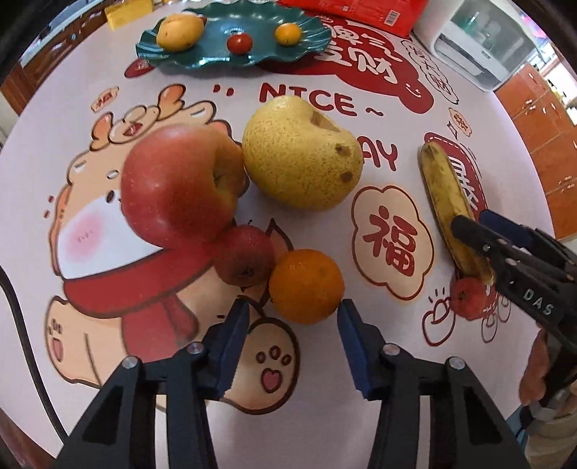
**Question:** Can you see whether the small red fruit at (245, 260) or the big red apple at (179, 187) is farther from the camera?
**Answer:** the small red fruit

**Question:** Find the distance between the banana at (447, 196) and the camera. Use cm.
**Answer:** approx. 15.1 centimeters

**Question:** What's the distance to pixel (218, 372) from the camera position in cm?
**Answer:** approx. 6.4 centimeters

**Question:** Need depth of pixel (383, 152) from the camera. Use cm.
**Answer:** approx. 18.3 centimeters

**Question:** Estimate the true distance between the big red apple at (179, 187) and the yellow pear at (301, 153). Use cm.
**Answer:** approx. 5.6 centimeters

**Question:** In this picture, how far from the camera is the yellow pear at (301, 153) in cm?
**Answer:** approx. 10.2 centimeters

